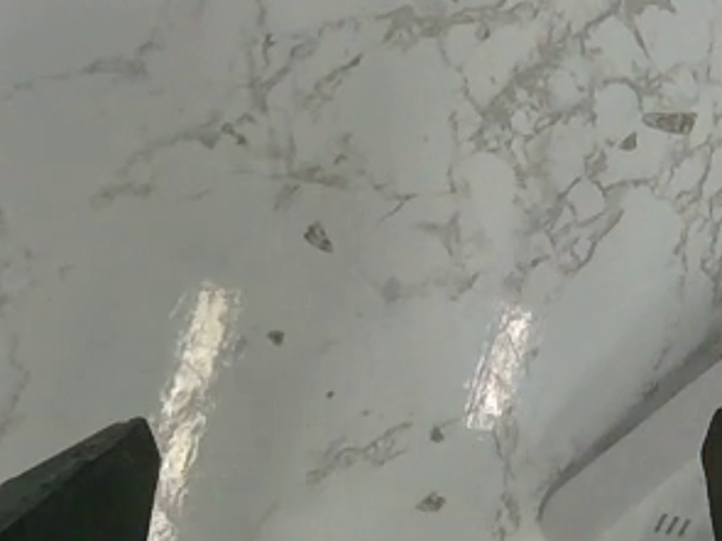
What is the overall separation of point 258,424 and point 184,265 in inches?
2.19

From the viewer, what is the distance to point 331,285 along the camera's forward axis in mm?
306

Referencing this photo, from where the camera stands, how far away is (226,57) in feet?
0.927

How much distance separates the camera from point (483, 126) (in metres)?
0.322

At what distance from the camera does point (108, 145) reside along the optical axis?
0.272 metres

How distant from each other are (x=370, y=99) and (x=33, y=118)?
9.9 cm

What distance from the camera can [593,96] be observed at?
34.0 centimetres

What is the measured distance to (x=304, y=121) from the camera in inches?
11.61

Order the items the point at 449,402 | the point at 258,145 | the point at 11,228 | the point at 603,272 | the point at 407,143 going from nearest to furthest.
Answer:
the point at 11,228
the point at 258,145
the point at 407,143
the point at 449,402
the point at 603,272

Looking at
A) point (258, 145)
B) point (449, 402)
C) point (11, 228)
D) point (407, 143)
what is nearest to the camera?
point (11, 228)

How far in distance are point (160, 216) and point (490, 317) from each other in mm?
120

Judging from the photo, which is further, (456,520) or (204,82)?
(456,520)

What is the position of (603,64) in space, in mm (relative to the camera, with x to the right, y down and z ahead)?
(86, -73, 340)

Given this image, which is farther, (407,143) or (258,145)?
(407,143)

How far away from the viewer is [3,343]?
26.7 centimetres

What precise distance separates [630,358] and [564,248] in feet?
0.184

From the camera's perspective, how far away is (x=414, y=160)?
1.027 ft

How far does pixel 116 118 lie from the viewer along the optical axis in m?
0.272

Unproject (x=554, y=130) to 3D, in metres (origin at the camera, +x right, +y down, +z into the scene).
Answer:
(0.068, -0.049, 0.334)

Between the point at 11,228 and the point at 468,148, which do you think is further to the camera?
the point at 468,148

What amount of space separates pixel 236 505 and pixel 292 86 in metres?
0.130

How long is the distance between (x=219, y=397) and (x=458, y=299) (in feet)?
0.288

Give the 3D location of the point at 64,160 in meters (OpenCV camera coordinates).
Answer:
(-0.079, -0.029, 0.267)
